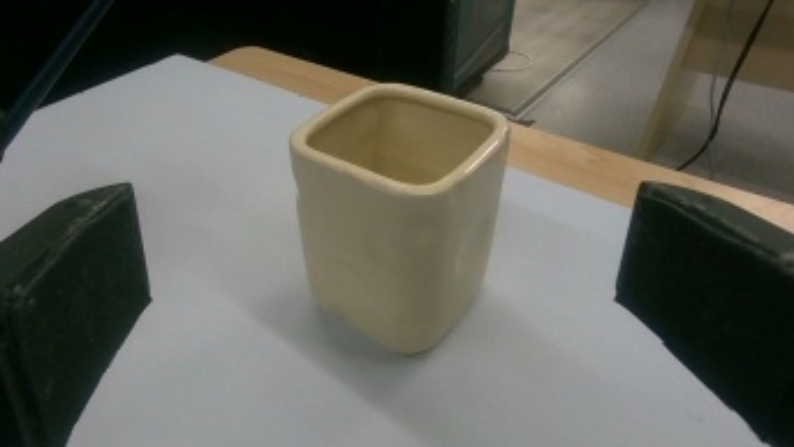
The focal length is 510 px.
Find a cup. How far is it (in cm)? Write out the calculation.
Location: (399, 151)
Opposite edges: (367, 335), (408, 86)
Apparent size = √((408 − 367)² + (335 − 86)²) = 252 px
Physical size ≈ 13.0 cm
Depth = focal length × physical size / apparent size = 510 × 13.0 / 252 = 26.3 cm
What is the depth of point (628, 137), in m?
1.687
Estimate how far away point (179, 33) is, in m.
1.348
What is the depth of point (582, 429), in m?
0.227
